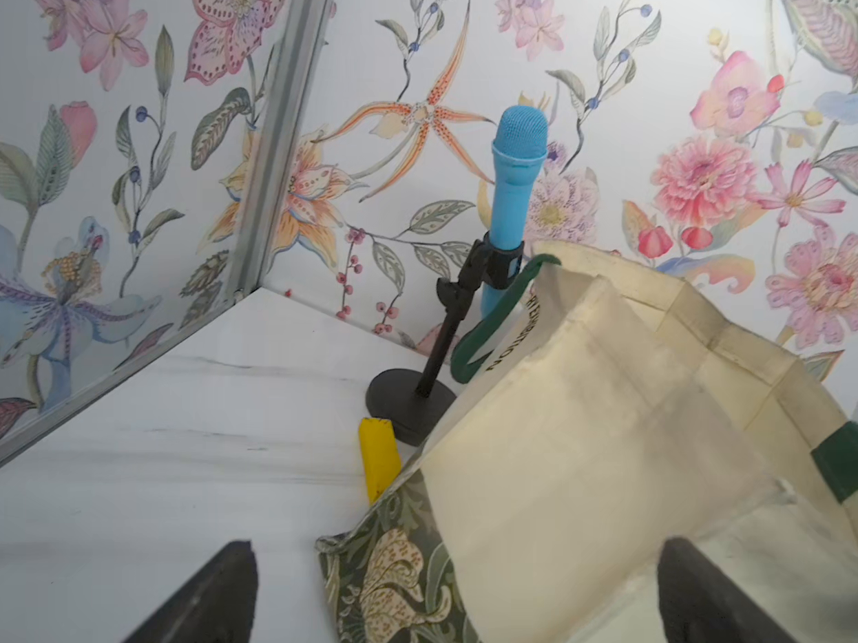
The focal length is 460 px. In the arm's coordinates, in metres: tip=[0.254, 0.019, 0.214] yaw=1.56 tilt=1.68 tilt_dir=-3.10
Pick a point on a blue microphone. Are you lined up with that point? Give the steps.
Blue microphone: at (513, 174)
Spot straight below the gripper: below the image
Error right in the image ≈ 0.023 m
Error up in the image ≈ 0.339 m
Image right, in the arm's axes = (cos(yaw), sin(yaw)) = (cos(1.56), sin(1.56)) = (0.011, 1.000)
Image up, in the arm's axes = (-sin(yaw), cos(yaw)) = (-1.000, 0.011)
Move = error right * image right + error up * image up = 0.023 * (0.011, 1.000) + 0.339 * (-1.000, 0.011) = (-0.339, 0.027) m
Target = tip + move = (0.254, 0.019) + (-0.339, 0.027) = (-0.085, 0.046) m
Length of the move = sqrt((-0.339)^2 + 0.027^2) = 0.340 m
Lined up (within 0.02 m)? 0.340 >= 0.02, so no
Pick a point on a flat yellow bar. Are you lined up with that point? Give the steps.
Flat yellow bar: at (377, 456)
Spot straight below the gripper: below the image
Error right in the image ≈ -0.004 m
Error up in the image ≈ 0.266 m
Image right, in the arm's axes = (cos(yaw), sin(yaw)) = (cos(1.56), sin(1.56)) = (0.011, 1.000)
Image up, in the arm's axes = (-sin(yaw), cos(yaw)) = (-1.000, 0.011)
Move = error right * image right + error up * image up = -0.004 * (0.011, 1.000) + 0.266 * (-1.000, 0.011) = (-0.266, -0.001) m
Target = tip + move = (0.254, 0.019) + (-0.266, -0.001) = (-0.012, 0.018) m
Length of the move = sqrt((-0.266)^2 + (-0.001)^2) = 0.266 m
Lined up (within 0.02 m)? 0.266 >= 0.02, so no
